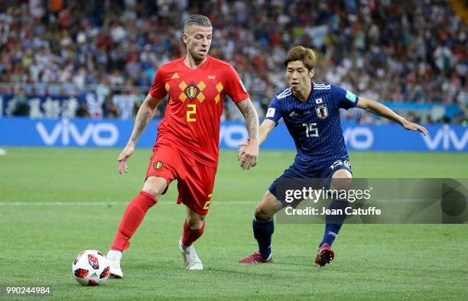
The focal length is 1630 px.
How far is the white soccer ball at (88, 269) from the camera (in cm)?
1285.2
